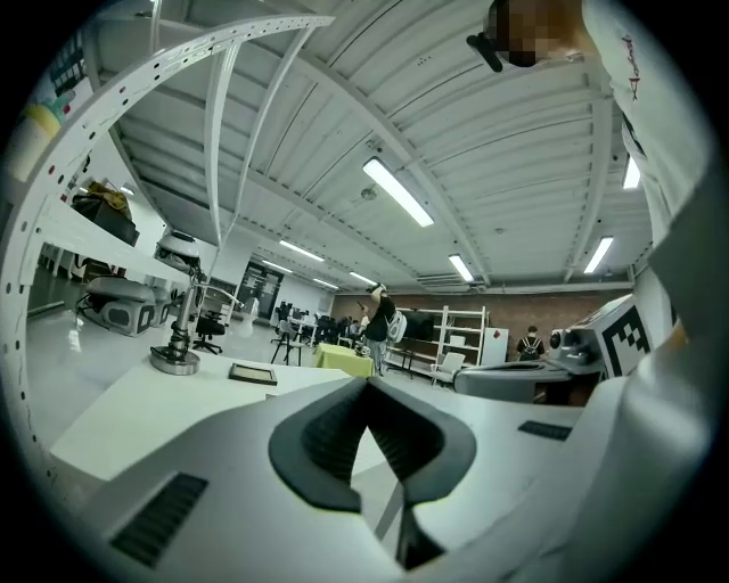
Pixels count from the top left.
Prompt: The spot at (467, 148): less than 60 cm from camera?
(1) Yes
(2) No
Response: (2) No

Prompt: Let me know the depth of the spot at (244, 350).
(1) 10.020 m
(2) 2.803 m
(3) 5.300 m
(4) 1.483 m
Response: (2) 2.803 m

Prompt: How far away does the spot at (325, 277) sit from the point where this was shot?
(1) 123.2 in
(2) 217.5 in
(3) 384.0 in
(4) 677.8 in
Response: (2) 217.5 in

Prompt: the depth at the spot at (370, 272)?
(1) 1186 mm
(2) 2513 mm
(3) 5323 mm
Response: (3) 5323 mm

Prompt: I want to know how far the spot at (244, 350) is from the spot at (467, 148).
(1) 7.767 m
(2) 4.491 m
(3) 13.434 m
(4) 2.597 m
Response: (2) 4.491 m

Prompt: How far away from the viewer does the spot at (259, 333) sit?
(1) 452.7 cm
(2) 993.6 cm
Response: (1) 452.7 cm

